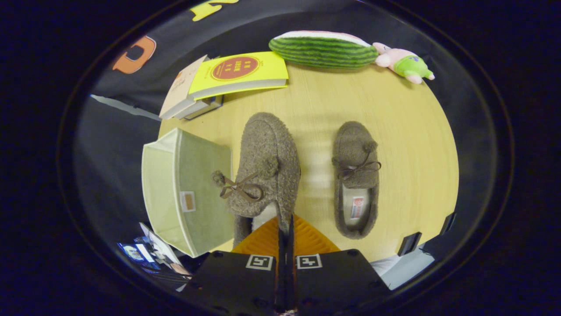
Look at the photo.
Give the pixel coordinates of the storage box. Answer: x=175, y=184
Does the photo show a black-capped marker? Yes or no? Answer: no
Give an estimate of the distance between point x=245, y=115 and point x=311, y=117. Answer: 17.3 cm
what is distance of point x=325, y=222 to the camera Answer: 26.1 cm
